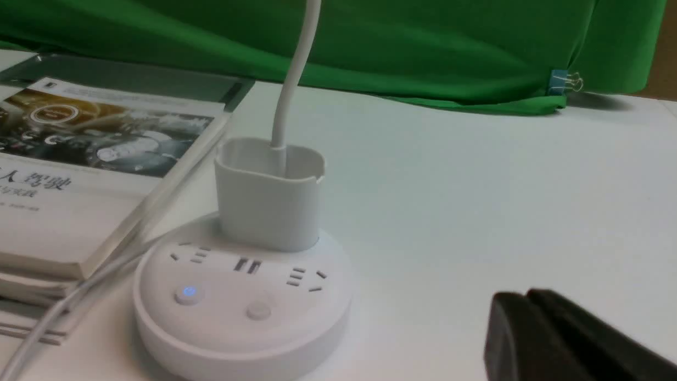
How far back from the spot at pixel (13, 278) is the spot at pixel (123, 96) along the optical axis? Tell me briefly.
7.9 inches.
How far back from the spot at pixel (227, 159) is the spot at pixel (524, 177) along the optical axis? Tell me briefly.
7.1 inches.
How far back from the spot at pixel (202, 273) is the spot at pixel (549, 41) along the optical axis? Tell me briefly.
12.5 inches.
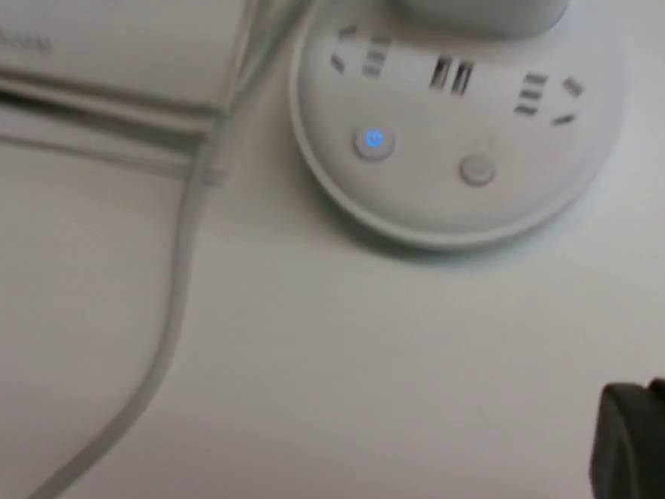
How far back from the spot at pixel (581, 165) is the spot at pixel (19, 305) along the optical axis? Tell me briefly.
2.8 inches.
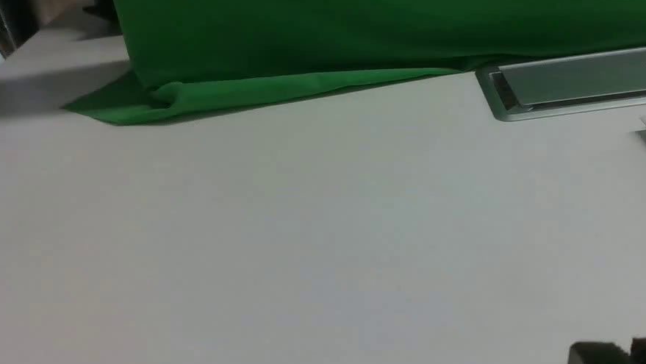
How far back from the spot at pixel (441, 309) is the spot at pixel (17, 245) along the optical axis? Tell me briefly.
5.3 inches.
